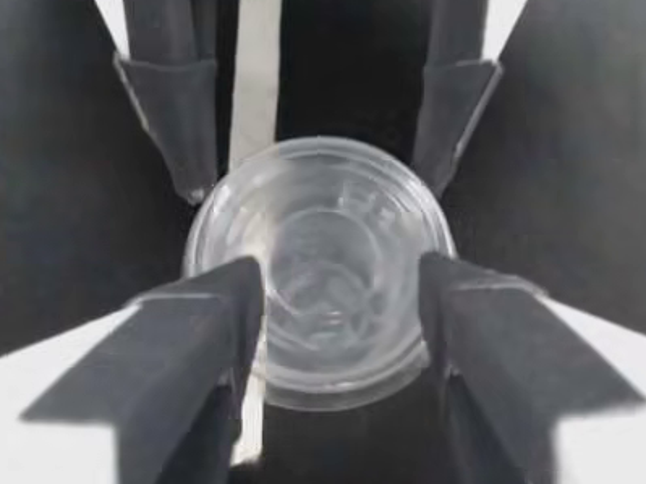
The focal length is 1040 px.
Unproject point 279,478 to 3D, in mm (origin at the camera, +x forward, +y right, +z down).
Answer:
(185, -8, 42)

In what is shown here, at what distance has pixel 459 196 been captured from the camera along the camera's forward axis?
0.679 feet

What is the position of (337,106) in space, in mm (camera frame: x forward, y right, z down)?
(213, 3, -28)

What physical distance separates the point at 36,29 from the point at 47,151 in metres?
0.029

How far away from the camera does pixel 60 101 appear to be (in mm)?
210

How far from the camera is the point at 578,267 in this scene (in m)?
0.202

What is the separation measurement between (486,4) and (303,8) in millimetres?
72

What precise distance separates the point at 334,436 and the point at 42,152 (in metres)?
0.080

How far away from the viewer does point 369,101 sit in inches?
8.42

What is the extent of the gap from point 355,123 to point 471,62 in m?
0.051

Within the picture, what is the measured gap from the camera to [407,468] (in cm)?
18.6

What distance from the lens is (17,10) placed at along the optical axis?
21.7 centimetres

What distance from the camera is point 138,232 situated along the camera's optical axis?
0.656 ft

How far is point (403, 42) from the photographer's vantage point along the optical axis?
0.720 ft

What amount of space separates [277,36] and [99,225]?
5.6cm

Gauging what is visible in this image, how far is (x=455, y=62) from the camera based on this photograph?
0.165m

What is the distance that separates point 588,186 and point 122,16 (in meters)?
0.101

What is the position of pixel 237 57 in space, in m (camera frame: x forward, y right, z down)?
(0.216, -0.018, -0.039)
